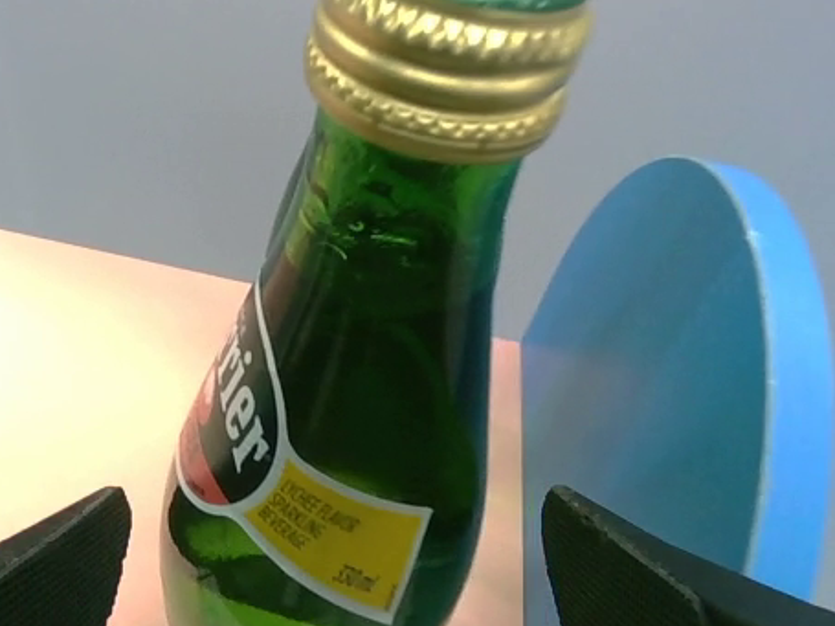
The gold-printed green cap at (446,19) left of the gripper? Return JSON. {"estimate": false}
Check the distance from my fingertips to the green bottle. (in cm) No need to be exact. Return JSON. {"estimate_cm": 3}
